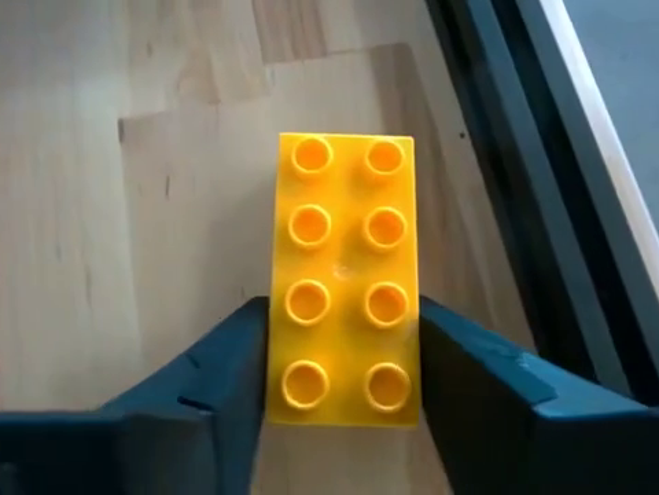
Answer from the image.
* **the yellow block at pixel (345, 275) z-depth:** 4 inches
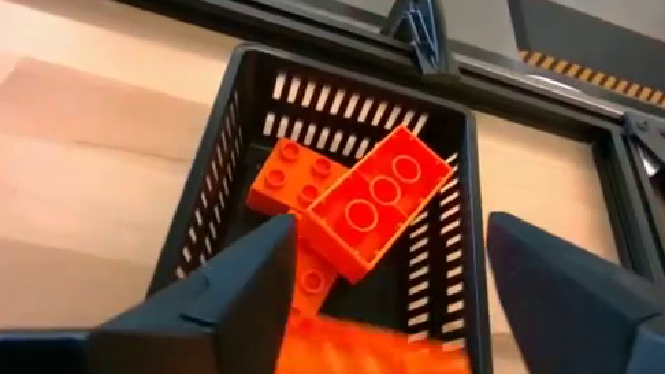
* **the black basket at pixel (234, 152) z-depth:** 8 inches
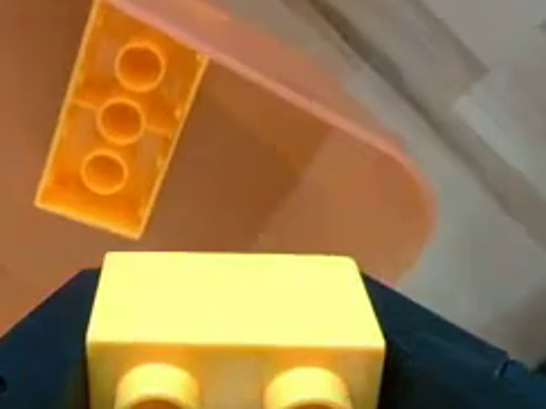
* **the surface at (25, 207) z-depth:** 9 inches
